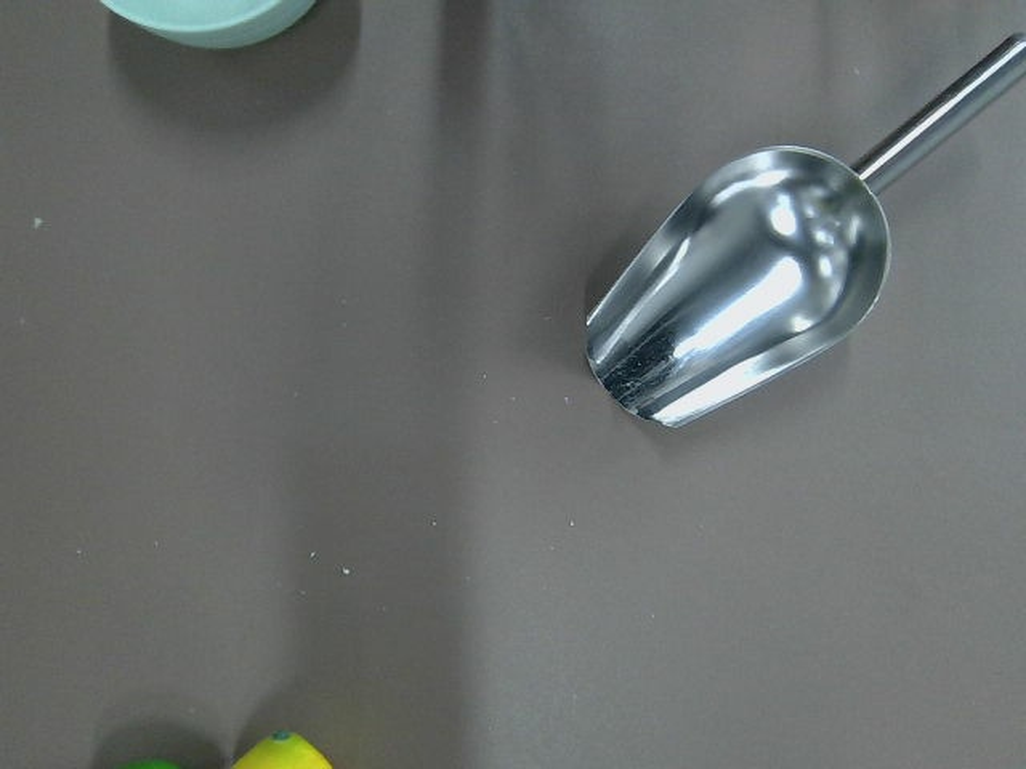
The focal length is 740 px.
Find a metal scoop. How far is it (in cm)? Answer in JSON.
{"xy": [738, 289], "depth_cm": 36.1}
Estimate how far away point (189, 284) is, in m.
0.39
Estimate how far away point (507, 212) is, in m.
0.39
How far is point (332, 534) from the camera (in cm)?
38.4
